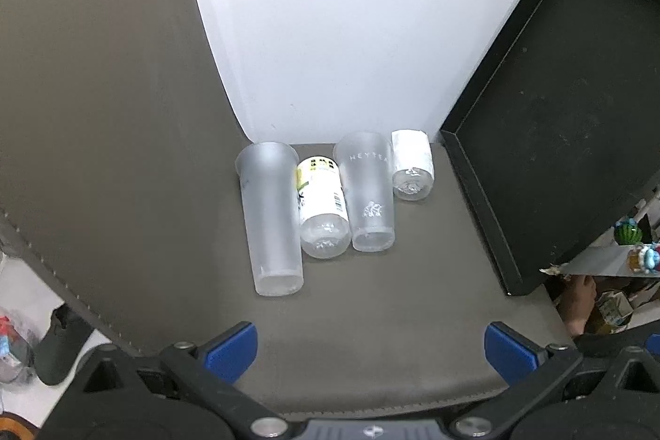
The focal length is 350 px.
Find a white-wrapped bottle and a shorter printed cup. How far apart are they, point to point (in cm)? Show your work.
White-wrapped bottle: pixel (411, 164), depth ≈ 44.3 cm
Shorter printed cup: pixel (368, 191), depth ≈ 40.9 cm
Offset in the image plane ≈ 7.0 cm
Depth offset = 44.3 − 40.9 = 3.4 cm
Straight-line distance = √(offset in the image plane² + depth offset²) = √(7.0² + 3.4²) = 7.8 cm
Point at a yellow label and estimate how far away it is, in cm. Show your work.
Pixel: (321, 205)
Opposite edges: (298, 191), (341, 187)
Size in pixels = √((341 − 298)² + (191 − 187)²) = 43 px
Actual size ≈ 5.1 cm
Distance from the camera = focal length × actual size ÷ size in pixels = 350 × 5.1 ÷ 43 = 41.5 cm
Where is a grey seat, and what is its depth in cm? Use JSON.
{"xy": [376, 332], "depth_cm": 36.9}
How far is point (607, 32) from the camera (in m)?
0.27
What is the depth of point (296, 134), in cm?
55.1
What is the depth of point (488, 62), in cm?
44.1
